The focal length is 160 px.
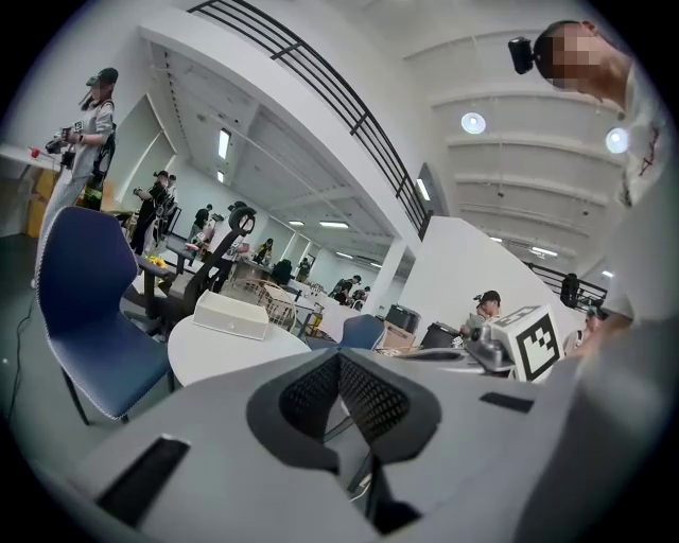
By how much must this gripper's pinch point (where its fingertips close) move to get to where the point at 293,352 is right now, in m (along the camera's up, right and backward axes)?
(-0.247, -0.174, -0.432)

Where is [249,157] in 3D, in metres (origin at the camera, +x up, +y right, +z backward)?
(2.604, -2.016, -2.912)

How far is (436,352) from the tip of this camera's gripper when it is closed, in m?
0.154

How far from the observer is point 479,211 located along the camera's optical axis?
16.494ft

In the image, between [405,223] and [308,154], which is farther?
[405,223]

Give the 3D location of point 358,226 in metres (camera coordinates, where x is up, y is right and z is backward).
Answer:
(1.244, 0.538, -4.287)

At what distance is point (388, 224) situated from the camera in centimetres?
290.1

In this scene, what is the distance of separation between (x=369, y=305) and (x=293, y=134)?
10.994 feet

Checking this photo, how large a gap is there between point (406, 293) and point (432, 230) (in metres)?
1.800

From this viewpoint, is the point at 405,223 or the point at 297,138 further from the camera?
the point at 405,223

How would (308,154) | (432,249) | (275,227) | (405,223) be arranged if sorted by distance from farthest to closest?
(275,227), (432,249), (405,223), (308,154)

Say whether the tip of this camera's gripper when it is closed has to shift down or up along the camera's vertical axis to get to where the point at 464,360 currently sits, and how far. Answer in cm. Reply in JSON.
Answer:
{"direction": "down", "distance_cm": 4.4}

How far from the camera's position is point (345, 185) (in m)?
2.807

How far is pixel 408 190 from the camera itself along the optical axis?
321.2 centimetres

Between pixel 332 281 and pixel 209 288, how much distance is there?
15.604 feet

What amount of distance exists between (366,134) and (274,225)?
4.502 m

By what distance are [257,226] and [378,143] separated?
469.8 cm

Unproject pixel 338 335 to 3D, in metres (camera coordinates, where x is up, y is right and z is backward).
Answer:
(-0.785, 0.006, -1.872)

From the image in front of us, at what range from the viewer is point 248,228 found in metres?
0.943

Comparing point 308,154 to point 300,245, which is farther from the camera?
point 300,245

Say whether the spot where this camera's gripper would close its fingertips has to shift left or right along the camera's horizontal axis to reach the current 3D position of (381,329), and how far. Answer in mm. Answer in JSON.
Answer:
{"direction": "right", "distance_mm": 341}

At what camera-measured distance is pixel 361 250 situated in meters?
5.295

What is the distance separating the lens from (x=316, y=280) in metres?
5.706

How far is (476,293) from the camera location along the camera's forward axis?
2.746 m

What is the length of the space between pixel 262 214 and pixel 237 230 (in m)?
5.316

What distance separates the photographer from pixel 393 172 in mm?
2723

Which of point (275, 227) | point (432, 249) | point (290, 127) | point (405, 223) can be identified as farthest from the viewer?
point (275, 227)
